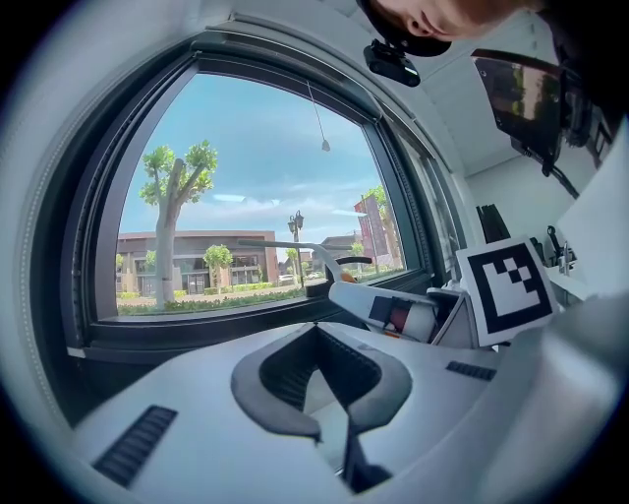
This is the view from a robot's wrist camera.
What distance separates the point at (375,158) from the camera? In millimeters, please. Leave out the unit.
587
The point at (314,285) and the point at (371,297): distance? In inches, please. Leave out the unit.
5.9
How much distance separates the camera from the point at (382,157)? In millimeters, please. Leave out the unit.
562
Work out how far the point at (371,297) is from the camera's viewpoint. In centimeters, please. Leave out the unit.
12.0
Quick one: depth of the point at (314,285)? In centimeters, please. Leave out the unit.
26.0
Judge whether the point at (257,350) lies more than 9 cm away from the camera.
No
